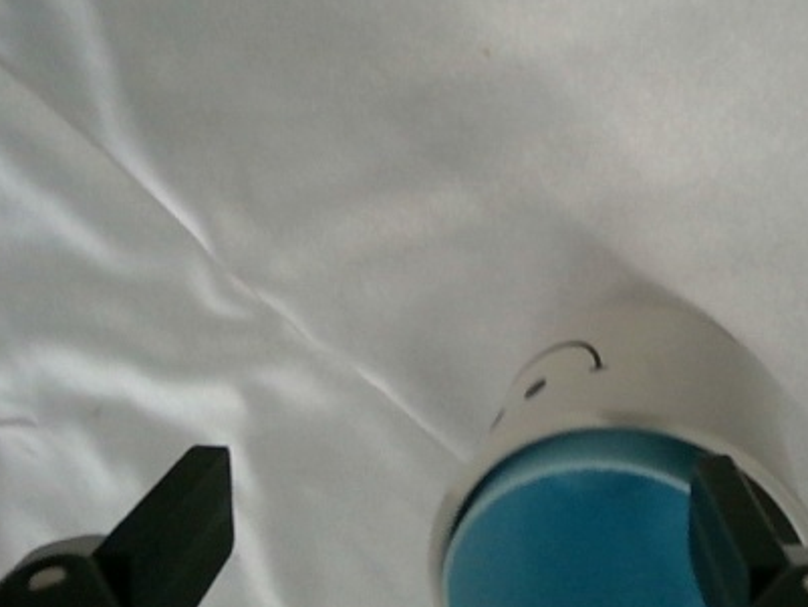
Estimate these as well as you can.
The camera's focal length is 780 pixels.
Q1. Locate the white mug with one point.
A1. (647, 370)

Q2. Give a pixel on the bare cloth, and its distance along the optical axis in meters.
A2. (468, 5), 0.245 metres

